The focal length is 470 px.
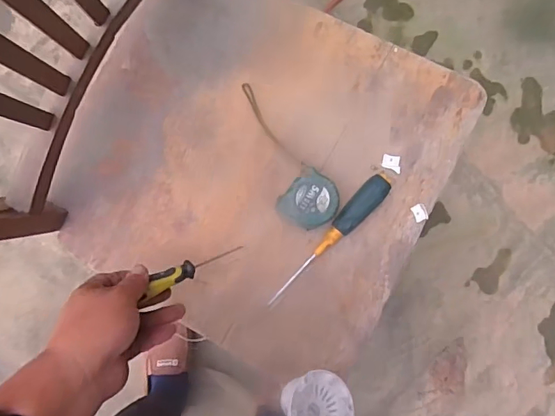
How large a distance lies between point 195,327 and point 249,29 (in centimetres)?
37.2

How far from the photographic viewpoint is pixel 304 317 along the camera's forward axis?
23.75 inches

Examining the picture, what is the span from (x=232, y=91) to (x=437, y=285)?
2.510 feet

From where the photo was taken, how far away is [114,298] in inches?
16.52

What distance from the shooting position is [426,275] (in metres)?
1.112

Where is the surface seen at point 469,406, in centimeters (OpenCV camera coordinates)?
(45.8, 47.5, 111.0)

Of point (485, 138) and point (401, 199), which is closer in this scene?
point (401, 199)

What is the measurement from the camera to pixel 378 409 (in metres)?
1.082

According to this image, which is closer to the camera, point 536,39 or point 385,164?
point 385,164

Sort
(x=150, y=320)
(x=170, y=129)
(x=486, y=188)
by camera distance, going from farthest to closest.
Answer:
(x=486, y=188), (x=170, y=129), (x=150, y=320)

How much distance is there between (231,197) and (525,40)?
0.933 meters

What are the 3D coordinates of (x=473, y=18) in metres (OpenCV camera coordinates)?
(0.464, -0.449, 1.072)

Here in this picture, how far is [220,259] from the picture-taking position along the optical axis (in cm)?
59.3

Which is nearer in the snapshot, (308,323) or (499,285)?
(308,323)

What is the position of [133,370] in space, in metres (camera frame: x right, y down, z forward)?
(-0.291, 0.331, 0.998)

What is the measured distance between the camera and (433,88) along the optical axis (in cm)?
59.9

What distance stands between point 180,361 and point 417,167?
650mm

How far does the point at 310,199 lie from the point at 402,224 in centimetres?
13.4

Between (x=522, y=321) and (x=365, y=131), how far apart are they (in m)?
0.799

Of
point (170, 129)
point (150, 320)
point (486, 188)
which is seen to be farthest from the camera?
point (486, 188)

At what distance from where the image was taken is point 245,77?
581 millimetres

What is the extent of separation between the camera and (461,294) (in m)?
1.105

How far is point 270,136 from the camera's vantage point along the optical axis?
587mm
